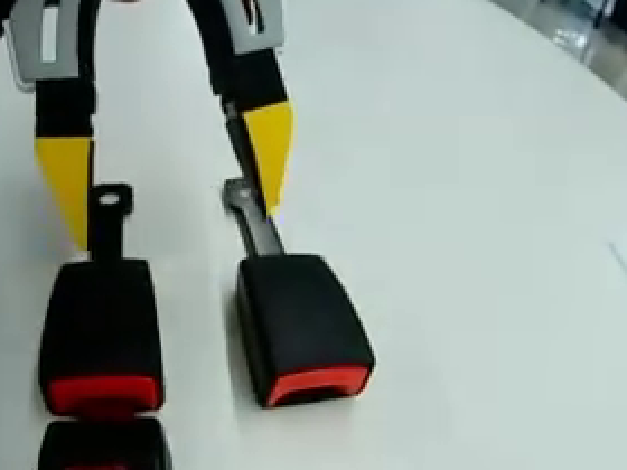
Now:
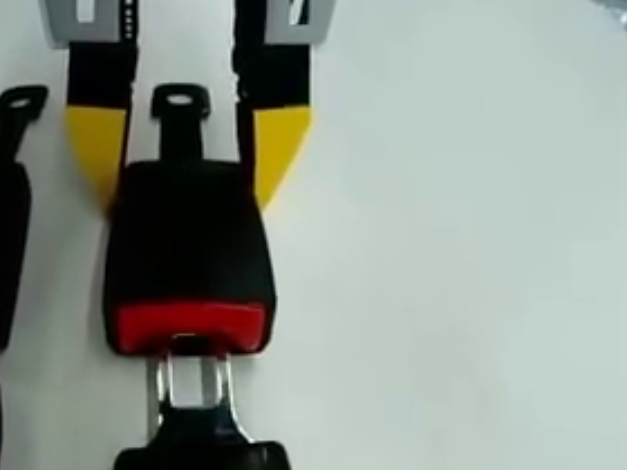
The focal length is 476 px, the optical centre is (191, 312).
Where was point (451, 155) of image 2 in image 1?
[449, 218]
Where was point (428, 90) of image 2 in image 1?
[423, 162]
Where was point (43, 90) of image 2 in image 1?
[126, 188]
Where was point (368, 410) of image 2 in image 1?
[424, 420]
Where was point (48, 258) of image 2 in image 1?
[170, 333]
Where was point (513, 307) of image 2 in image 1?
[511, 332]
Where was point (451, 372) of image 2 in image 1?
[474, 386]
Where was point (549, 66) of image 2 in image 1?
[515, 116]
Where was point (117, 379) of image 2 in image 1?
[249, 421]
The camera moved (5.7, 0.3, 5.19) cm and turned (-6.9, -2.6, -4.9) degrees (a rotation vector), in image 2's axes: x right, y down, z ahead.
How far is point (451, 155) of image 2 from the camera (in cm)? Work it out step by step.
Same point in image 1: (449, 218)
Lens distortion: too large to triangulate
Estimated depth ≈ 22.9 cm
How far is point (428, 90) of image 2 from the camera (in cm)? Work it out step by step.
Same point in image 1: (423, 162)
Lens distortion: too large to triangulate
Estimated depth ≈ 26.0 cm
